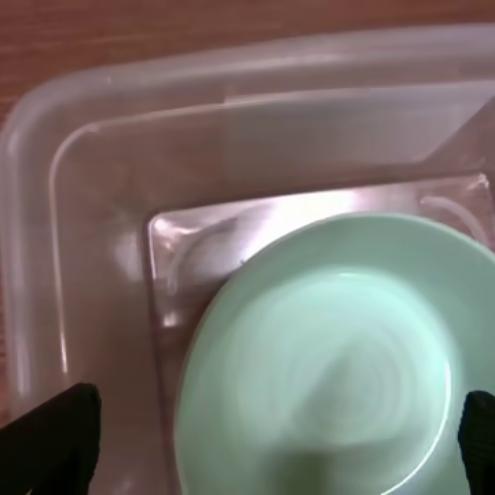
Q: What is the depth gap between the gripper fingertips and the top bowl at pixel 371,359, along the approach direction only?
a) 262 mm
b) 112 mm
c) 171 mm
d) 73 mm
A: d)
Q: Which way is the top bowl at pixel 371,359 from the fingertips, left or right, and how far?
a) 37 mm to the left
b) 37 mm to the right
A: b)
